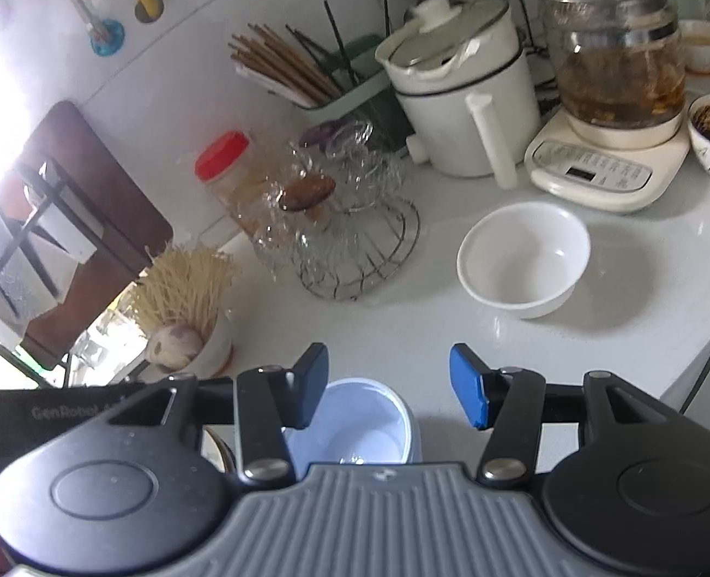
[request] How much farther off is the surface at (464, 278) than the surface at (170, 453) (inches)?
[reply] Around 10.6 inches
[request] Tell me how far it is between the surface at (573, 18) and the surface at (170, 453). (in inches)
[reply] Around 15.9 inches
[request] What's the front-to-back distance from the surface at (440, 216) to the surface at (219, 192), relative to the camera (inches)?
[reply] Around 2.9 inches
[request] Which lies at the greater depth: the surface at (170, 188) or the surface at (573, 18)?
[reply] The surface at (170, 188)
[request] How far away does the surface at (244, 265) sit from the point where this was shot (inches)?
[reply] Around 24.0 inches
